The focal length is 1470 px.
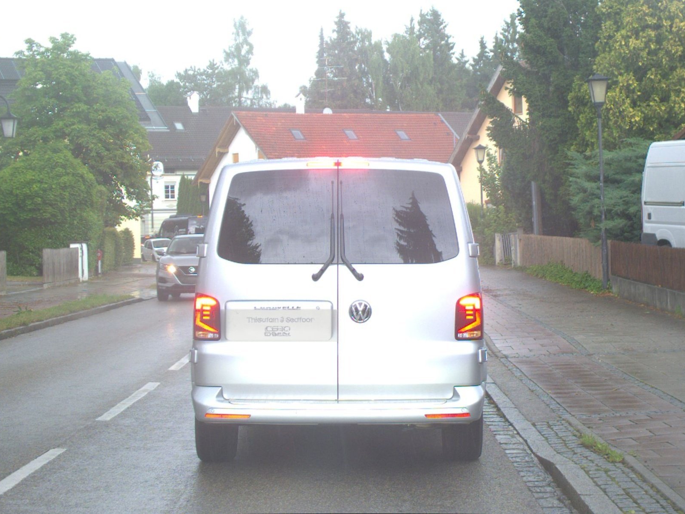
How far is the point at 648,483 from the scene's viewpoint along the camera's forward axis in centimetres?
827

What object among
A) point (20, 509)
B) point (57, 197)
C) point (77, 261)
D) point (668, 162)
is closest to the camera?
point (20, 509)

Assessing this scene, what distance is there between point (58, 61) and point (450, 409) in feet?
159

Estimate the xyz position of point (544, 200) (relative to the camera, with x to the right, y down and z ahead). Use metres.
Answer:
(5.90, -1.64, 42.84)

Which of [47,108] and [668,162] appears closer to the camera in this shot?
[668,162]

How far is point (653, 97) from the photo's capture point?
3107 cm

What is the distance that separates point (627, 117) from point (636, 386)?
17112 mm

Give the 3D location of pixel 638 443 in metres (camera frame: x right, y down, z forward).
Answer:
(2.00, 1.25, 9.91)

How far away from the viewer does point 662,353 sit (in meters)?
17.2

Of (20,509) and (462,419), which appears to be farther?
(462,419)

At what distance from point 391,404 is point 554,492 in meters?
1.08

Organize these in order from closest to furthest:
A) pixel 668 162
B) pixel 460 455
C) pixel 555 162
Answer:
pixel 460 455
pixel 668 162
pixel 555 162

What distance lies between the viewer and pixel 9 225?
52642 millimetres

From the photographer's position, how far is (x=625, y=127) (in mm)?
30398

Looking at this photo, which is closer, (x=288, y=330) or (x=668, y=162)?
(x=288, y=330)

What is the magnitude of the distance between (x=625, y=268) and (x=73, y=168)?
24.9m

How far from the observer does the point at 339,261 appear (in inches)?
341

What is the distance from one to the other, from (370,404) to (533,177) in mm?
35038

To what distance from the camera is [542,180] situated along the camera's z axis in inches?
1417

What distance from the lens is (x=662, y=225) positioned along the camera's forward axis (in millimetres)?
25585

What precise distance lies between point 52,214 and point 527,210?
15.7 metres

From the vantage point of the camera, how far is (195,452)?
859cm

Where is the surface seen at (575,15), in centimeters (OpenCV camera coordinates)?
(553, -568, 3470)
